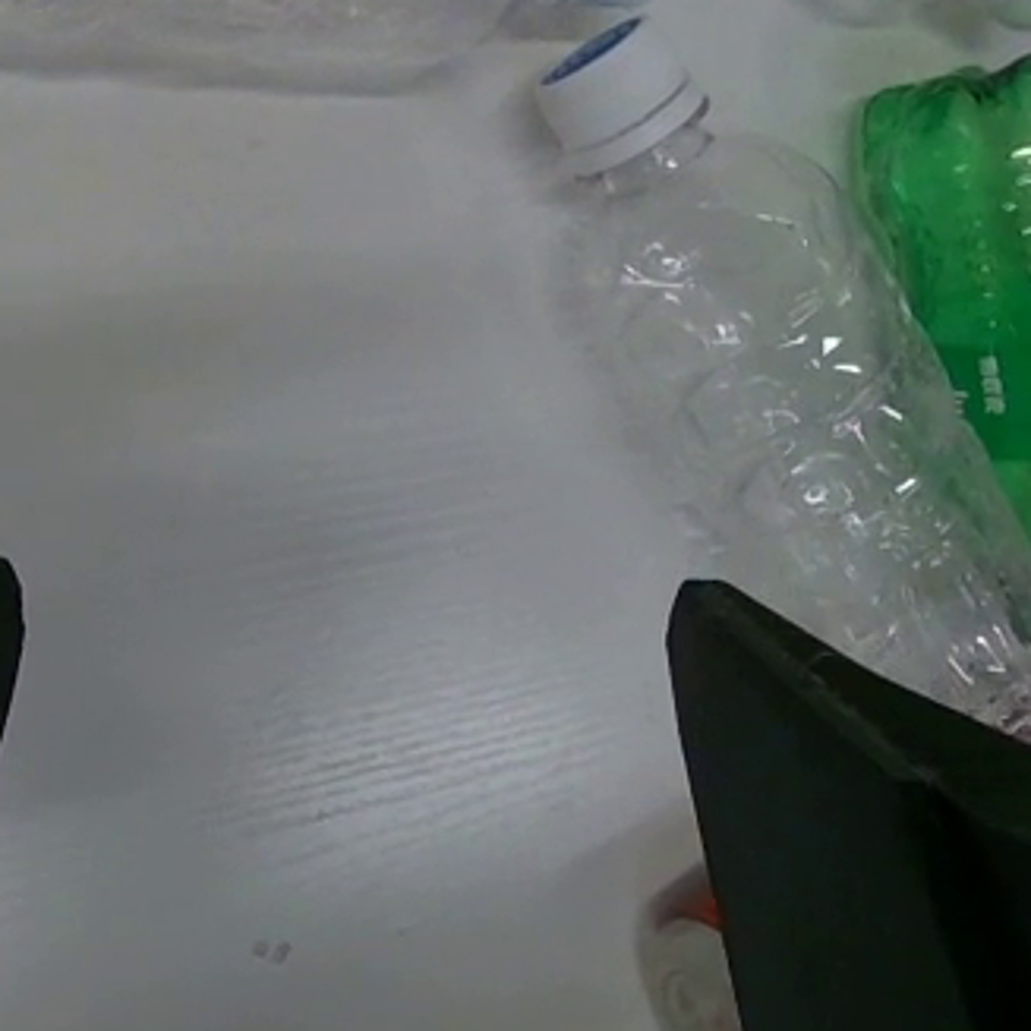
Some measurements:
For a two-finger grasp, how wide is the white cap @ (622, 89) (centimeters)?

Roughly 3.0 centimeters.

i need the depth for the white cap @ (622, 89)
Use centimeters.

Roughly 25.1 centimeters.

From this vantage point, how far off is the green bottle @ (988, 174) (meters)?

Roughly 0.303 meters.

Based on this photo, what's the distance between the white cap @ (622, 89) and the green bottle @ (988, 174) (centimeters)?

Roughly 11.3 centimeters.

